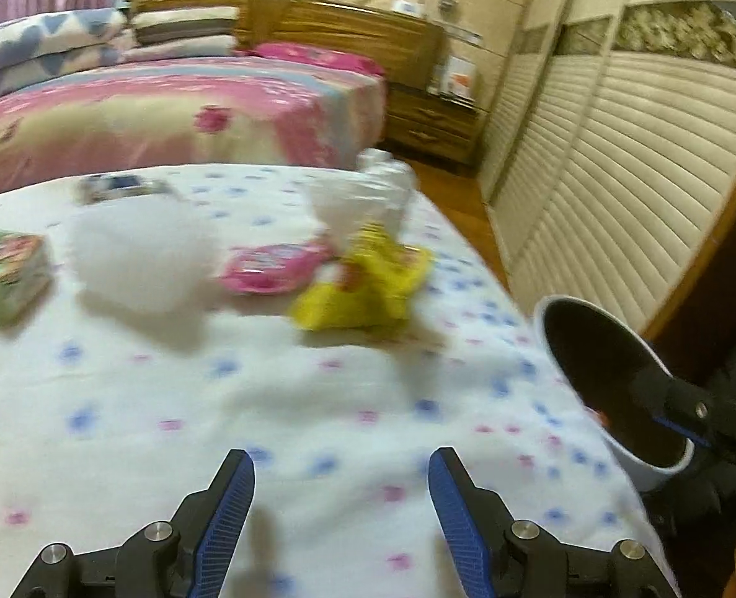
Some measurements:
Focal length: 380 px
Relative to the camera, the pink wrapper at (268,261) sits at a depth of 217 millimetres.
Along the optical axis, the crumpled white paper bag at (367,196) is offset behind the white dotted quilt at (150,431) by 99 millimetres.
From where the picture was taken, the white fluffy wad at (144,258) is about 160 millimetres away.
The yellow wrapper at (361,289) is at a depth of 186 millimetres.
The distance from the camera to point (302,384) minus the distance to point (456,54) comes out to -1966 millimetres.
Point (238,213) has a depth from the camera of 283 millimetres.
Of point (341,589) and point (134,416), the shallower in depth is point (341,589).
